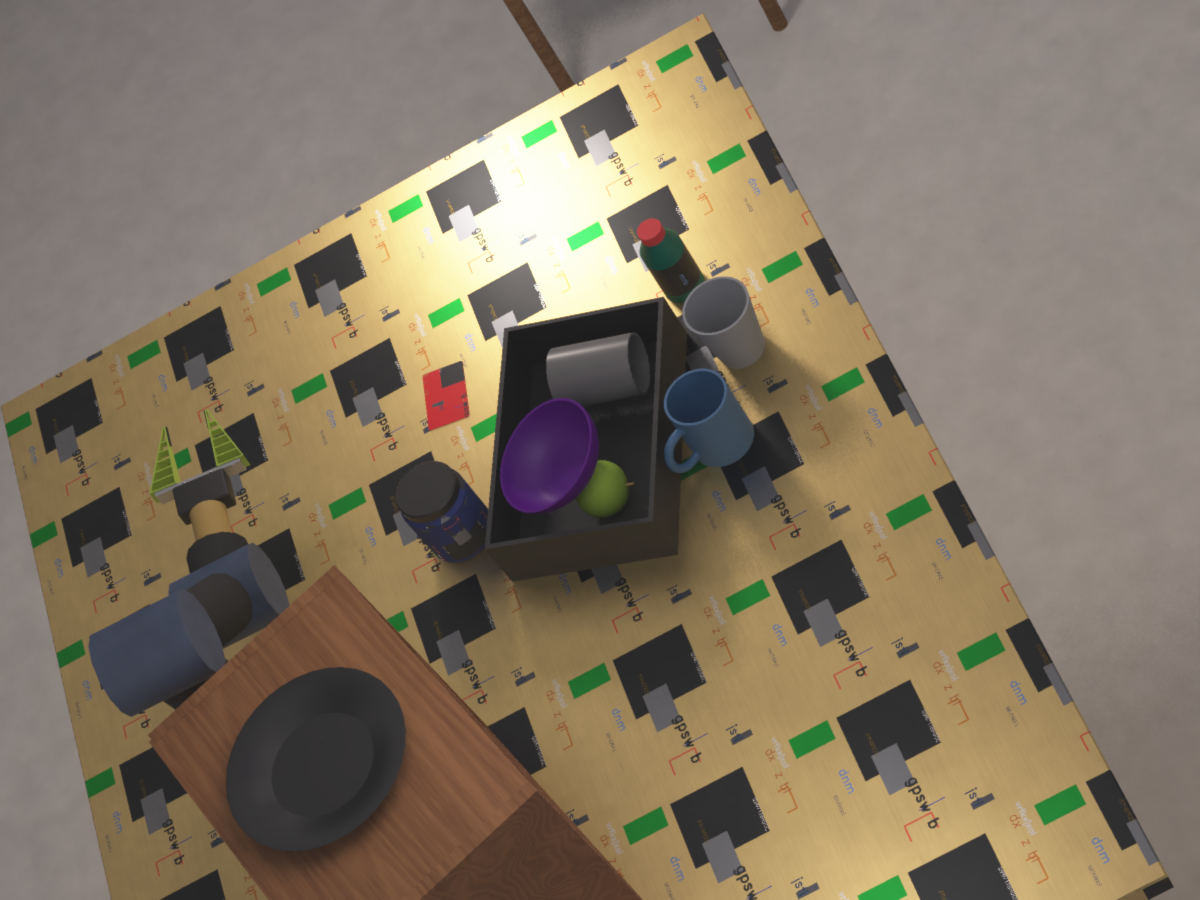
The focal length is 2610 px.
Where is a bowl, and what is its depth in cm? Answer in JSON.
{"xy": [549, 457], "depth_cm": 293.6}
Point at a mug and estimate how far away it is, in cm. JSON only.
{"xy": [599, 370], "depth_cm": 292.8}
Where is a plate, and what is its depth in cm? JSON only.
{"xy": [315, 759], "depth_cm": 246.2}
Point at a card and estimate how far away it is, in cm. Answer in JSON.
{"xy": [445, 395], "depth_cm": 312.6}
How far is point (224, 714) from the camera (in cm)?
253.9
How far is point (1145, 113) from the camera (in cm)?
409.2
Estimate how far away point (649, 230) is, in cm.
298.4
